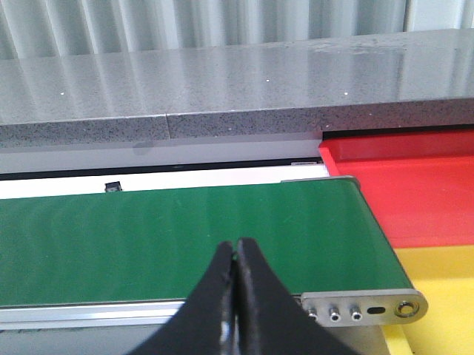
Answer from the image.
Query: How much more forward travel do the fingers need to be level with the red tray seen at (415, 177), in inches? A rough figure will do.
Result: Around 14 in
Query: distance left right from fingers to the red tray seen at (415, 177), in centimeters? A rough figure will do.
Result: Right 24 cm
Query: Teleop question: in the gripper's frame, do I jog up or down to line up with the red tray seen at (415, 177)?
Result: Down
